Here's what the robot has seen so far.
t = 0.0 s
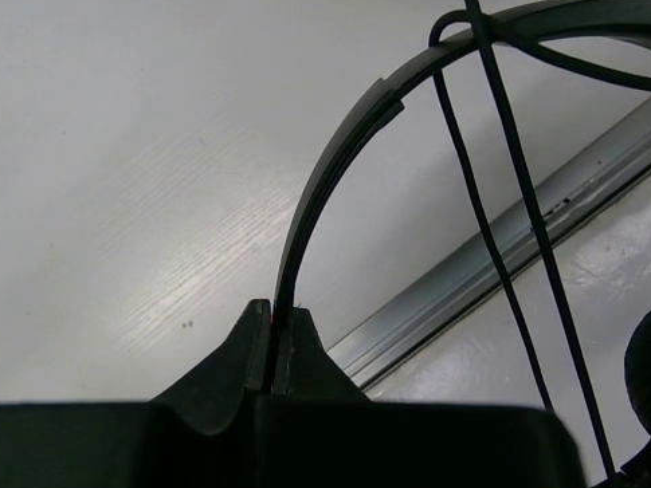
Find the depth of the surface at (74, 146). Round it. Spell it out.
Forty centimetres.
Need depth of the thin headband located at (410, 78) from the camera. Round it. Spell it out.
Ten centimetres.
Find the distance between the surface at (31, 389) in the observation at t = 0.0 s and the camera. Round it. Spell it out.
Forty-two centimetres.
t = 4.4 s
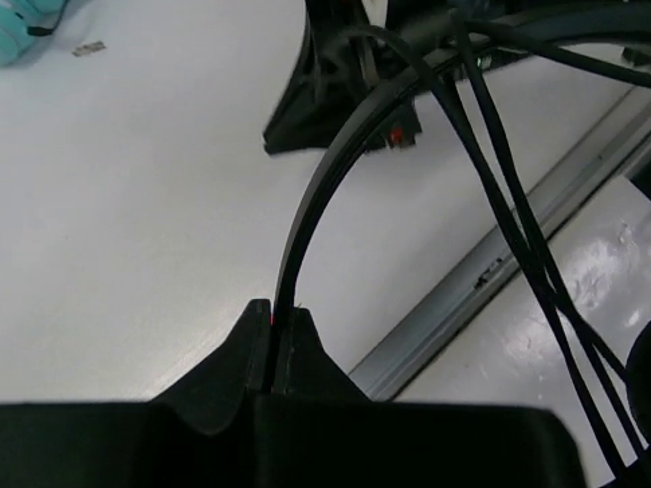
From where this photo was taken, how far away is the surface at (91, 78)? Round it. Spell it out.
Forty-nine centimetres.
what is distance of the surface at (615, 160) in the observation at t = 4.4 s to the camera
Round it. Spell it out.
Forty-nine centimetres.
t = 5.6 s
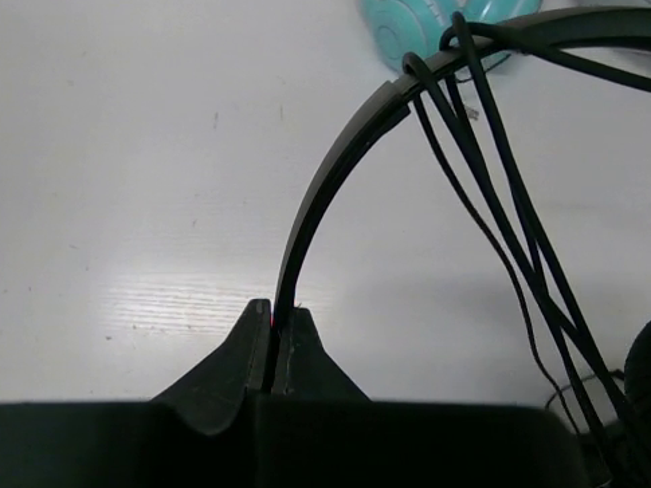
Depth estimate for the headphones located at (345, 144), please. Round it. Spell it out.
Twelve centimetres.
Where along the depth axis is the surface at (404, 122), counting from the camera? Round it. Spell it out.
Fifty-one centimetres.
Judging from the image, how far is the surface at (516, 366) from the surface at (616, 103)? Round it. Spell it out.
Twenty-seven centimetres.
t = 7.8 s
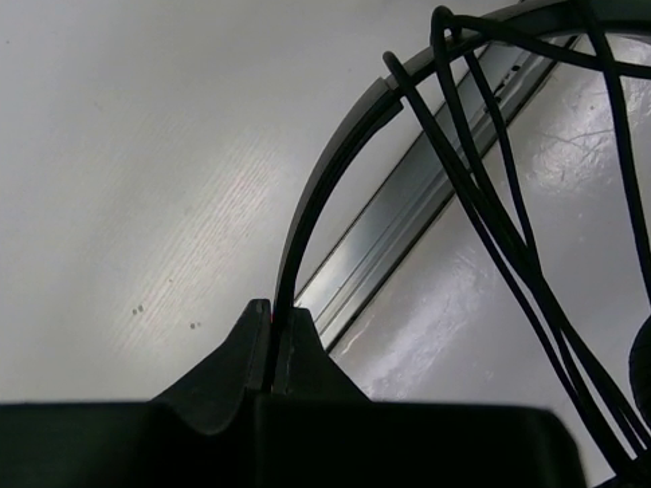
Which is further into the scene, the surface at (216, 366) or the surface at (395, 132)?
The surface at (395, 132).
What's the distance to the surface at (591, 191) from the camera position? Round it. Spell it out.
Thirty-five centimetres.
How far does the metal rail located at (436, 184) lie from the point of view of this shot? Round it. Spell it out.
Thirty-six centimetres.
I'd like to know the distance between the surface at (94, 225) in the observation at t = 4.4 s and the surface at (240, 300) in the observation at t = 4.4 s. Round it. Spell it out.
Fifteen centimetres.
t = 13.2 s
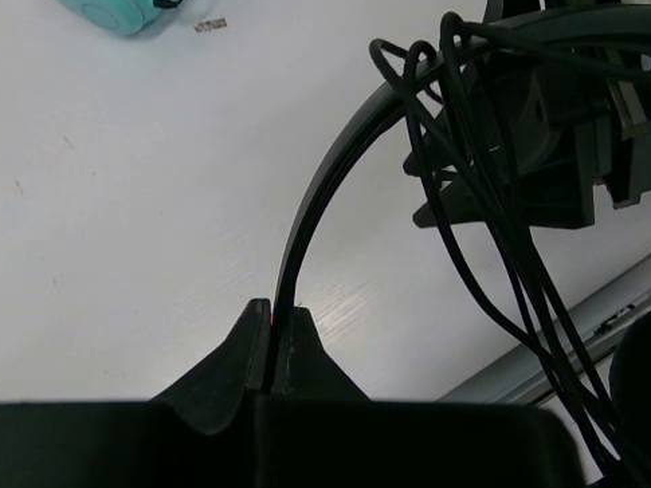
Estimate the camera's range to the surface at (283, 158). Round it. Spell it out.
Forty-six centimetres.
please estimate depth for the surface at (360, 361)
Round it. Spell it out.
Forty-two centimetres.
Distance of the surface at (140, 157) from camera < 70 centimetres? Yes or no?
Yes.
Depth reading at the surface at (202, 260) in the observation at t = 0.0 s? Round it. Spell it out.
Forty-one centimetres.
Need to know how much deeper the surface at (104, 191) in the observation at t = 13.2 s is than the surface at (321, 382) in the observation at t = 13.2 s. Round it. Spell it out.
Thirty-nine centimetres.
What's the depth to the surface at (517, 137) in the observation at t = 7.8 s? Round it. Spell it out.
Thirty-four centimetres.
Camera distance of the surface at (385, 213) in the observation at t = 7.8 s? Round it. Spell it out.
Thirty-six centimetres.
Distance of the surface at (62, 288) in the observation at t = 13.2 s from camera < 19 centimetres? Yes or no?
No.
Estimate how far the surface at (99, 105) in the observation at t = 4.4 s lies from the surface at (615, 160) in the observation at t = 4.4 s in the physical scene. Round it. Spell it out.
Forty-seven centimetres.
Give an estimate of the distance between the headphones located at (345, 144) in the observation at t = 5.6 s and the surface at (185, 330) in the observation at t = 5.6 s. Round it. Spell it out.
Thirty-nine centimetres.
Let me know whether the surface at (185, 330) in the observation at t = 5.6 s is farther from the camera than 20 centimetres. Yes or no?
Yes.
